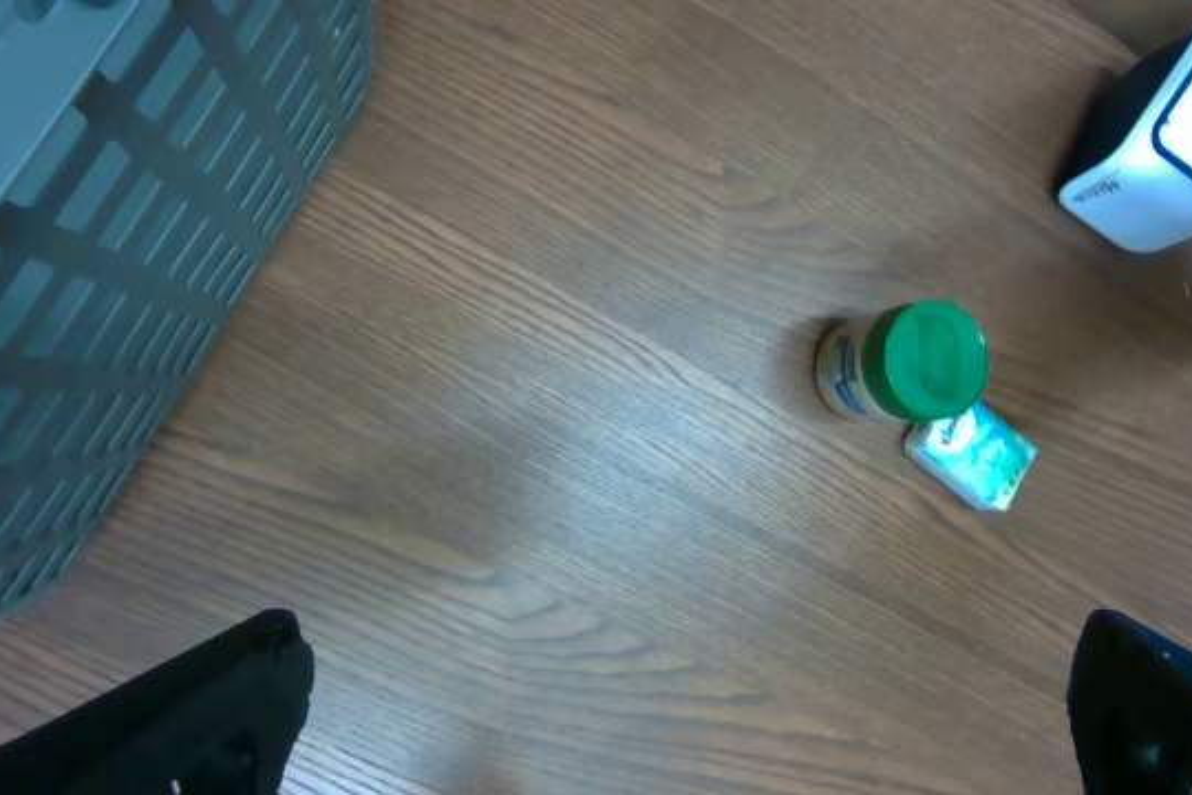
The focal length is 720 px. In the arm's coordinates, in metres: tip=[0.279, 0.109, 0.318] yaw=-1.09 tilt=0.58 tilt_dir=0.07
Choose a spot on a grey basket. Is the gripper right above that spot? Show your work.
Grey basket: at (151, 113)
Where the gripper would land: (510, 496)
Error right in the picture ≈ -0.109 m
Error up in the picture ≈ 0.115 m
Picture right, in the arm's axes = (cos(yaw), sin(yaw)) = (cos(-1.09), sin(-1.09)) = (0.462, -0.887)
Picture up, in the arm's axes = (-sin(yaw), cos(yaw)) = (0.887, 0.462)
Move = error right × picture right + error up × picture up = -0.109 × (0.462, -0.887) + 0.115 × (0.887, 0.462) = (0.052, 0.150) m
Target = tip + move = (0.279, 0.109) + (0.052, 0.150) = (0.331, 0.259) m
Distance to move = √(0.052² + 0.150²) = 0.159 m
Lined up (within 0.02 m)? 0.159 ≥ 0.02, so no
